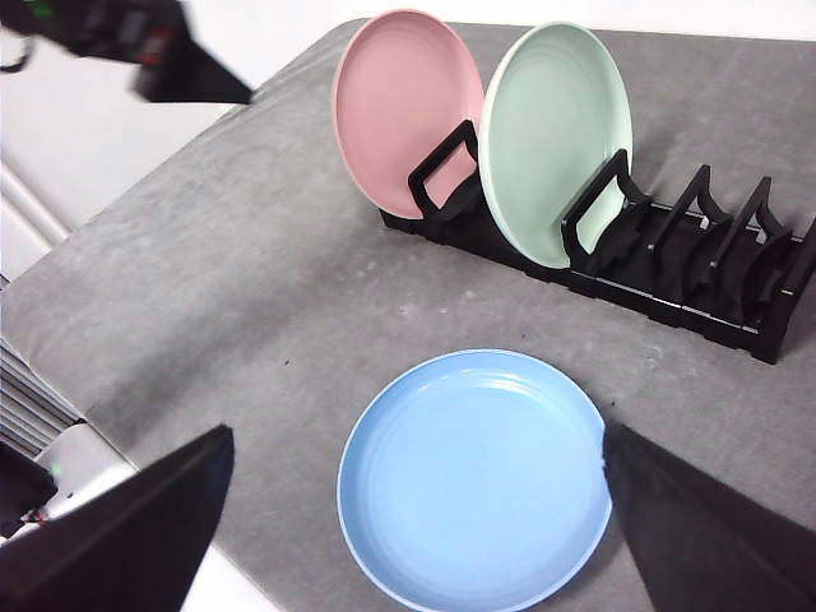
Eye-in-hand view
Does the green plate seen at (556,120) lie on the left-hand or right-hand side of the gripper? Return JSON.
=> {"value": "right"}
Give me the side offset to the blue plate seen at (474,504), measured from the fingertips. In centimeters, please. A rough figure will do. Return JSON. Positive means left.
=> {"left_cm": -4}
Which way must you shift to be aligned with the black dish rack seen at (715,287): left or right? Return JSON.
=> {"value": "right"}
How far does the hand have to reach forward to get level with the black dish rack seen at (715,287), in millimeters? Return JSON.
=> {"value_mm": 326}
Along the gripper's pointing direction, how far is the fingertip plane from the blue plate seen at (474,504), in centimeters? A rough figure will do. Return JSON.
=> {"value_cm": 23}
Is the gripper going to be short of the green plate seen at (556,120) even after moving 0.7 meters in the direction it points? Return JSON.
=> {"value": false}
